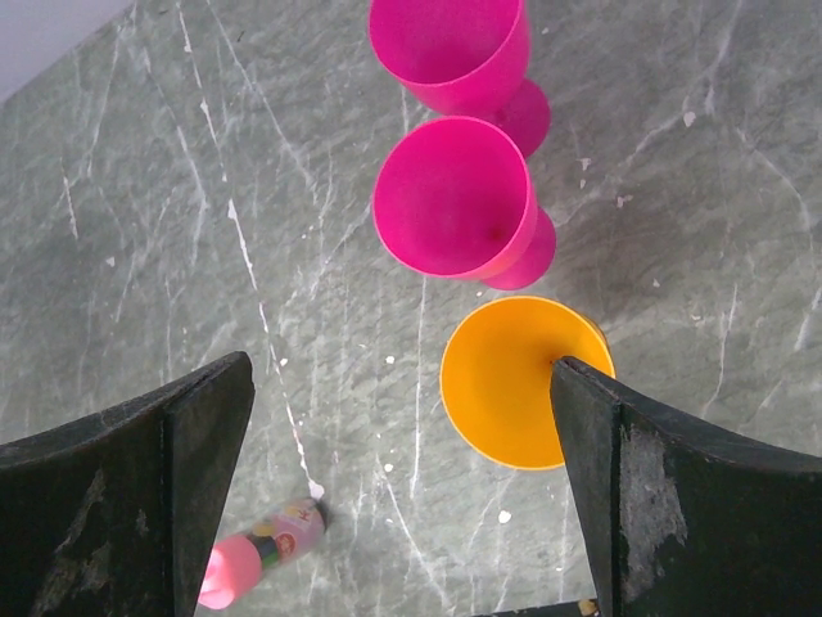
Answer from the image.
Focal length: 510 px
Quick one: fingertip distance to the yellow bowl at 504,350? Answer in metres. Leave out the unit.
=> 0.142
